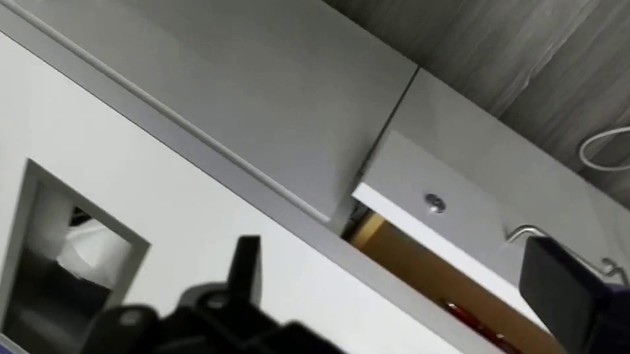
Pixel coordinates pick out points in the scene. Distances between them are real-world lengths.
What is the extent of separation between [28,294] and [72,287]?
6.4 centimetres

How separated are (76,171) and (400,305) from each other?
0.364 m

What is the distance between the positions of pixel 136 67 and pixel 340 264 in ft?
1.026

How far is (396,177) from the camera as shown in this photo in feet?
1.665

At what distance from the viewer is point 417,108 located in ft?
3.017

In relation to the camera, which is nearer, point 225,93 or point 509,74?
point 225,93

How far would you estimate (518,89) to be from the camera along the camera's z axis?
112.3 cm

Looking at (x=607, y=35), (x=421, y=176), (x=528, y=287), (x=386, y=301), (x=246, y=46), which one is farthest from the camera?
(x=607, y=35)

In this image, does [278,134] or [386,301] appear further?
[278,134]

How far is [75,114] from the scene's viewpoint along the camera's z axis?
0.482m

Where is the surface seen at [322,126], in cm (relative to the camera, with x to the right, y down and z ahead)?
(1.0, -6.9, 66.2)

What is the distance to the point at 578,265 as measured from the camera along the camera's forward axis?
13.5 centimetres

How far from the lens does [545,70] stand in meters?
1.095

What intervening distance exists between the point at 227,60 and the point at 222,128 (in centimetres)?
16.8

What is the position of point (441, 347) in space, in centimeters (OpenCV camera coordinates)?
(12.0, 16.3, 45.9)

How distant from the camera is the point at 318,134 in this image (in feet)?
2.084

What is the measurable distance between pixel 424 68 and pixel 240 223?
826 mm

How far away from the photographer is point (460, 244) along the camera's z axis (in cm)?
47.1

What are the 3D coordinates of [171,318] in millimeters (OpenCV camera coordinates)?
(-35, 34, 115)

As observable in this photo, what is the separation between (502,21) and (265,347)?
1.137 metres

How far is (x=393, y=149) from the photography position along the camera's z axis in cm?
55.2

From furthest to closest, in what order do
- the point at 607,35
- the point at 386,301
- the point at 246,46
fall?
1. the point at 607,35
2. the point at 246,46
3. the point at 386,301

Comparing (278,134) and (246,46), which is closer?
(278,134)
